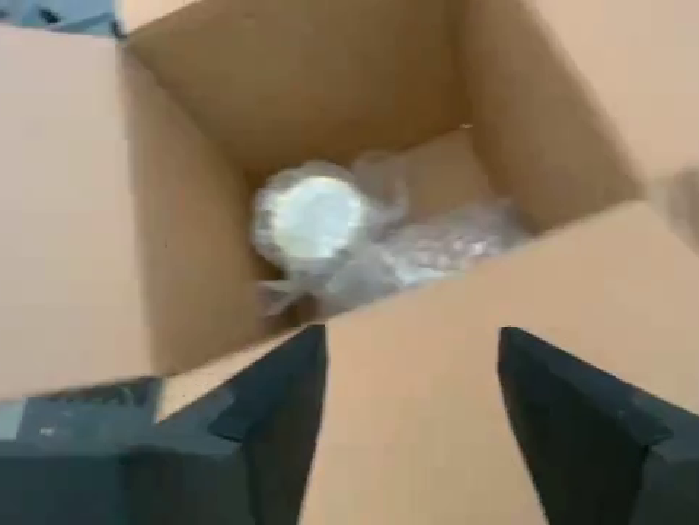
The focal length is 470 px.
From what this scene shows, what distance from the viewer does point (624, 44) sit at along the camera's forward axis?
0.762 ft

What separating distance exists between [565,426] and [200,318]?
0.923ft

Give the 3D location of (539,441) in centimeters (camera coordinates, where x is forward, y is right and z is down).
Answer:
(8.3, 3.5, 3.3)

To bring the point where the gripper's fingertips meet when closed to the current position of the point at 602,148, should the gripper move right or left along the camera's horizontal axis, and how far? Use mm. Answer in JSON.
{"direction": "right", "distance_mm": 112}

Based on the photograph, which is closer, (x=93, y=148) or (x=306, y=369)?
(x=306, y=369)

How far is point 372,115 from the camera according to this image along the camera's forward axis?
0.472 metres

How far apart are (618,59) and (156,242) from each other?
0.911 ft

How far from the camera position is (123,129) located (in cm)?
29.9

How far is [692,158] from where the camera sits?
0.203 meters

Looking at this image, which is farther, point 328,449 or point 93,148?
point 93,148

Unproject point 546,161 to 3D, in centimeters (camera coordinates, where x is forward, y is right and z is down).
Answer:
(31.3, 13.4, -6.9)

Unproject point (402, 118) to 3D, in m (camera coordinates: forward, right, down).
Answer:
(0.487, 0.056, -0.148)

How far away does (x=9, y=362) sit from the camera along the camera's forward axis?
0.785ft

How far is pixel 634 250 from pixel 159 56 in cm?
33.2

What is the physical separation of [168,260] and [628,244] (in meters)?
0.258

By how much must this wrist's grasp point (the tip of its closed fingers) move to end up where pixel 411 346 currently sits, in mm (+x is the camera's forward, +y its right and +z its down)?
(103, 12, 17)

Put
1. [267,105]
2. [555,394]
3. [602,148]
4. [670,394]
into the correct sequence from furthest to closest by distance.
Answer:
[267,105]
[602,148]
[670,394]
[555,394]

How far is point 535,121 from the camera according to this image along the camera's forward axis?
12.17 inches

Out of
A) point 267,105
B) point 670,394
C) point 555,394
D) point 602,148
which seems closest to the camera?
point 555,394

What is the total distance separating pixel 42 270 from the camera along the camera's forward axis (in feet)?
0.847

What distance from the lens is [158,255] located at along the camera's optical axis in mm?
294

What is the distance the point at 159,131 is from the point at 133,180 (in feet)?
0.213

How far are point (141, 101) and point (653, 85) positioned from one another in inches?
12.23

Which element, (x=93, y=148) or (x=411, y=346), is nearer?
(x=411, y=346)

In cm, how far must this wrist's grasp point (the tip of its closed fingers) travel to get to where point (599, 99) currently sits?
18.7

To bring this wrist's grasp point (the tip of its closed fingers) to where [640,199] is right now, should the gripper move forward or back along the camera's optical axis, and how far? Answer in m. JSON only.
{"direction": "forward", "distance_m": 0.101}

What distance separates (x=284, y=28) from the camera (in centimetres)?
36.0
